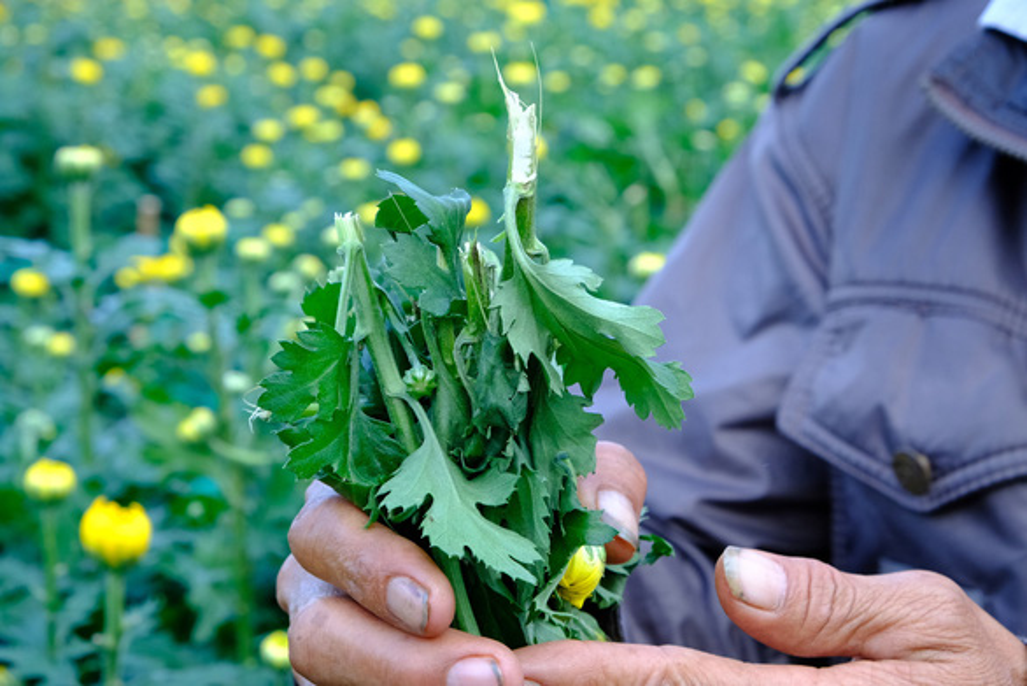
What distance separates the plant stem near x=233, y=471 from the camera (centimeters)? 75.1
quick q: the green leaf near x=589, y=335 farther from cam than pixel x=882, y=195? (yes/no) no
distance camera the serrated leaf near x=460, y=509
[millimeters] 425
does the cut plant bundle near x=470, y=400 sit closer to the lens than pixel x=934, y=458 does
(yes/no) yes
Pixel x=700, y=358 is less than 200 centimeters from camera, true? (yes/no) yes
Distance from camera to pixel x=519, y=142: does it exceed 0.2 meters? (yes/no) yes
